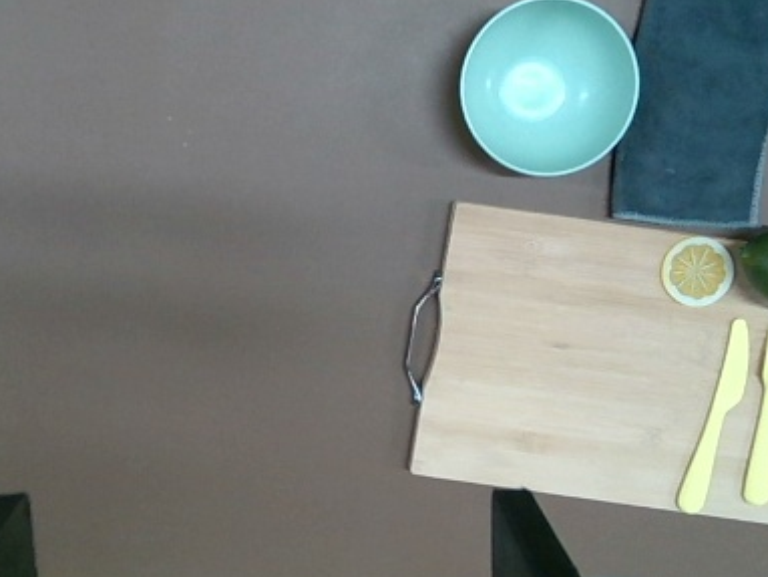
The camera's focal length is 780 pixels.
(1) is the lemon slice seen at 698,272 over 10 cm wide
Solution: Nope
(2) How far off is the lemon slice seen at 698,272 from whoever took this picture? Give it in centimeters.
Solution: Maybe 63.0 cm.
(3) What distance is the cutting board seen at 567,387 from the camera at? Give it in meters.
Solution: It's about 0.647 m away.
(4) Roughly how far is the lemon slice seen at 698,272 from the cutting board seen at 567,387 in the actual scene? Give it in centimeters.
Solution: The distance is about 14.1 cm.
